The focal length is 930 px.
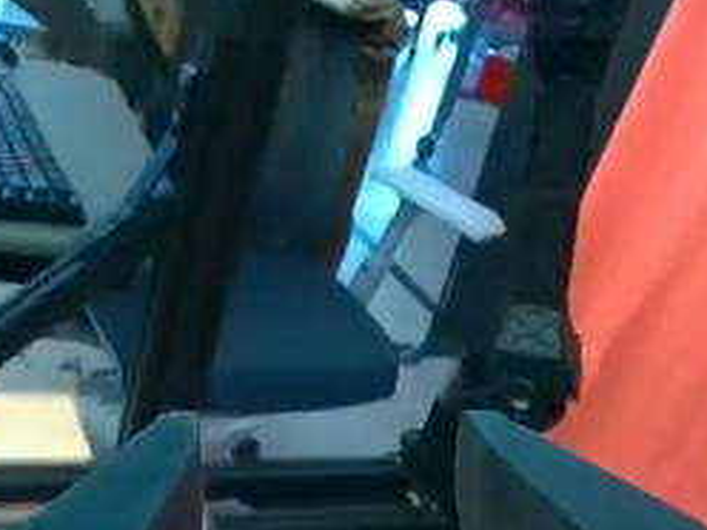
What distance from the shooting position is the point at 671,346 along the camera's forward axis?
208.6cm

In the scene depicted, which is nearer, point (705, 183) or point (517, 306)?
point (517, 306)

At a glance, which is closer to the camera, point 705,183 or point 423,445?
point 423,445

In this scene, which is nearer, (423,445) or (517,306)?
(517,306)

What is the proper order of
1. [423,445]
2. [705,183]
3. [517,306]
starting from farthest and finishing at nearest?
[705,183] > [423,445] > [517,306]

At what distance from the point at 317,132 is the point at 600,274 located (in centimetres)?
85.8

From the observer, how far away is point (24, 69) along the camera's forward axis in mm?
1101

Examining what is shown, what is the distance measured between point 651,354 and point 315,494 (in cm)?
162.9

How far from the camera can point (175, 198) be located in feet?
1.51

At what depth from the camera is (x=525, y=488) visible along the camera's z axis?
0.283ft

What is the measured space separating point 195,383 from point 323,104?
1.27m

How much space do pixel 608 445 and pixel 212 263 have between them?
1897 mm

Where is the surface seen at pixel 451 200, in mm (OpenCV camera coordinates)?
(156, -104, 1560)

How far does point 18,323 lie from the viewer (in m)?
0.44

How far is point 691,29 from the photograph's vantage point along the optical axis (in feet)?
6.91

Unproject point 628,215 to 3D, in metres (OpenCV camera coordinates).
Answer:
(0.614, -0.110, 2.187)

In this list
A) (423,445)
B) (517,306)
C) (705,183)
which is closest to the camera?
(517,306)

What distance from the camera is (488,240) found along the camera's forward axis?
1516 mm

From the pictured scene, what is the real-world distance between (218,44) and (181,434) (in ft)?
1.19

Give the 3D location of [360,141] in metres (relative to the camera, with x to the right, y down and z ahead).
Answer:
(0.008, -0.231, 1.760)

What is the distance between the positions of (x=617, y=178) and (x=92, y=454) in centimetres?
180.5

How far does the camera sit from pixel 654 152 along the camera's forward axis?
214.7 cm

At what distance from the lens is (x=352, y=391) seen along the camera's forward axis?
147.1 centimetres
